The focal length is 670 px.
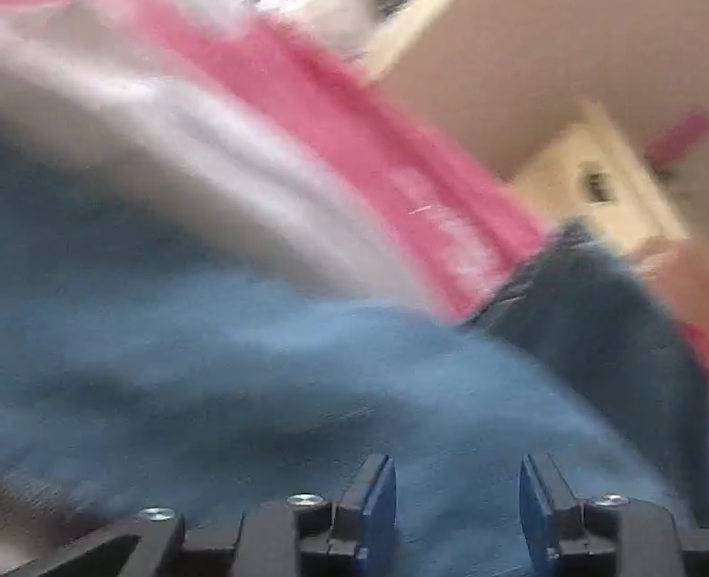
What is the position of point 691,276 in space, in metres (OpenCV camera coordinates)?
(0.505, -0.021, 0.936)

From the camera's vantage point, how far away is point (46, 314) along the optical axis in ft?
0.612

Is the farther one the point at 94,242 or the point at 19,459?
the point at 94,242

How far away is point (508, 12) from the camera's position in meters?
1.264

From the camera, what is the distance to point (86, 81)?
0.831 ft

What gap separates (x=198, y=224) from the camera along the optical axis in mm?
243

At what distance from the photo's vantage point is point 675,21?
3.976 feet

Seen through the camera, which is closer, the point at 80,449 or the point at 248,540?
the point at 248,540

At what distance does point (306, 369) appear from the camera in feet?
0.603

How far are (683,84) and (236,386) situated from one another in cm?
136.0

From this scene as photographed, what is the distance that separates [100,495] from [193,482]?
24 millimetres

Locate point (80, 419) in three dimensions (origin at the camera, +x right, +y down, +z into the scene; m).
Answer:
(-0.072, 0.033, 0.164)

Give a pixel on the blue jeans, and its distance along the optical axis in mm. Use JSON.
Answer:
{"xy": [192, 358], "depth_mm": 184}

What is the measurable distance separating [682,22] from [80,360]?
1.395 metres

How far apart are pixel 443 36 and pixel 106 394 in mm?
1285

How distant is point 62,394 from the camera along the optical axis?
0.167m

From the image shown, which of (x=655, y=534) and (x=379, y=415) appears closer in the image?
(x=655, y=534)

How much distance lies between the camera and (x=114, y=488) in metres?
0.149
